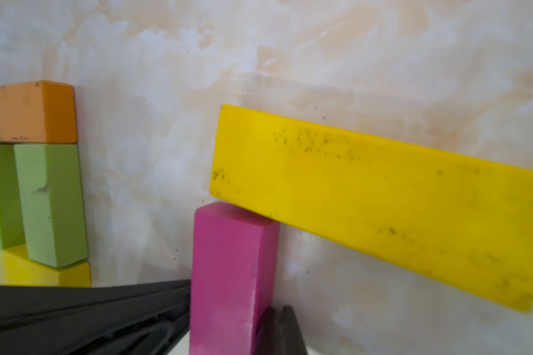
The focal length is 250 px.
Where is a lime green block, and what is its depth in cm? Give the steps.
Location: (49, 166)
Endpoints: (45, 144), (58, 267)
Size in the image = √((58 - 45)² + (267 - 144)²) = 124 px
Real size ≈ 5.9 cm
Distance from the camera = focal length × real size / size in the image = 250 × 5.9 / 124 = 11.9 cm
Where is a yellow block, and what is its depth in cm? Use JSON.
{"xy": [460, 218], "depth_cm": 6.1}
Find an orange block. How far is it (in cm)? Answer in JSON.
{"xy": [26, 112], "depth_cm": 12.6}
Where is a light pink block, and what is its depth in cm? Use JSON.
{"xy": [236, 236], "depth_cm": 8.2}
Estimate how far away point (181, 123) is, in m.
0.110
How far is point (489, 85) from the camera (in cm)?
6.8
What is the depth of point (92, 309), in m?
0.077
